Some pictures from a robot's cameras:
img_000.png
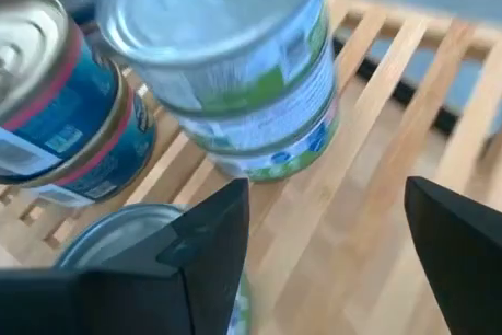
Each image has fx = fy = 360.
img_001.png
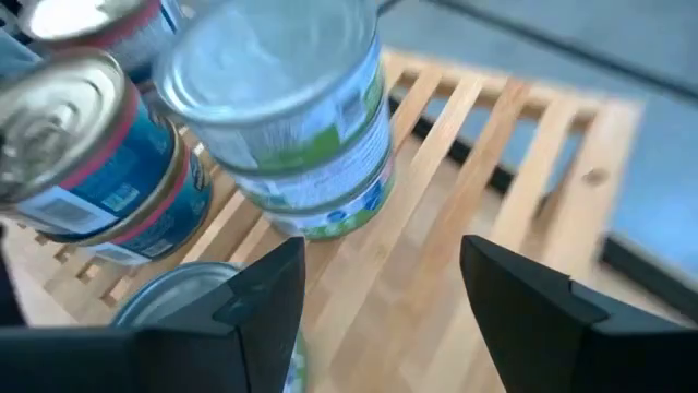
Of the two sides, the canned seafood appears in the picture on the left.
